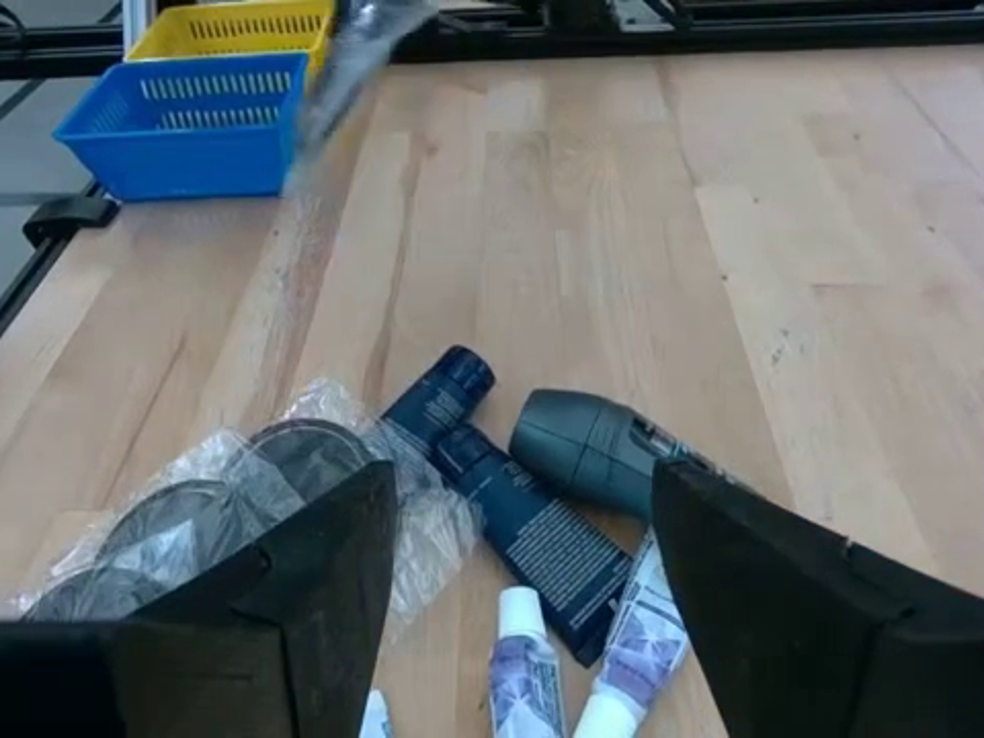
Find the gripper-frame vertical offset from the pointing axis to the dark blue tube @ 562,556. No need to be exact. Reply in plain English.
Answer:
Shift 10 centimetres down.
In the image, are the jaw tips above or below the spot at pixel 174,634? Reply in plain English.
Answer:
The jaw tips appear above the spot at pixel 174,634 in the image.
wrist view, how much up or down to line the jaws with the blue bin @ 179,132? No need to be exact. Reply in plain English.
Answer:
Shift 5 centimetres up to line up.
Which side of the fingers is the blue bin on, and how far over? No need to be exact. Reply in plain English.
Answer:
Maybe 19 centimetres left.
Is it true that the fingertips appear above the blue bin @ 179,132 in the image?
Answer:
No.
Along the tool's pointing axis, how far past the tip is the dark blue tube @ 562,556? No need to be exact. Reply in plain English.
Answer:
Approx. 12 centimetres.
